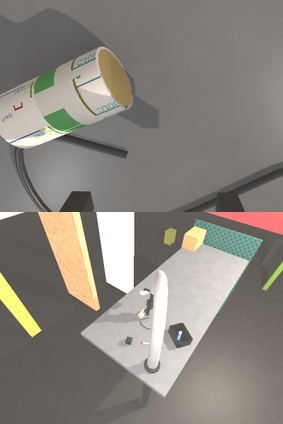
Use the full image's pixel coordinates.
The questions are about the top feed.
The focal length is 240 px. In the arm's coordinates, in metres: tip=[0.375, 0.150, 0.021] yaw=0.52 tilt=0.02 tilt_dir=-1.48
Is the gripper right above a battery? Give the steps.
Battery: at (63, 99)
Going straight down, the gripper lands at: (158, 152)
Error right in the picture ≈ -0.039 m
Error up in the picture ≈ 0.055 m
Picture right, in the arm's axes = (cos(yaw), sin(yaw)) = (cos(0.52), sin(0.52)) = (0.868, 0.497)
Picture up, in the arm's axes = (-sin(yaw), cos(yaw)) = (-0.497, 0.868)
Move = error right × picture right + error up × picture up = -0.039 × (0.868, 0.497) + 0.055 × (-0.497, 0.868) = (-0.061, 0.028) m
New position = tip + move = (0.375, 0.150) + (-0.061, 0.028) = (0.314, 0.178) m
Distance to move = √((-0.061)² + 0.028²) = 0.067 m
Lined up (within 0.02 m)? 0.067 ≥ 0.02, so no
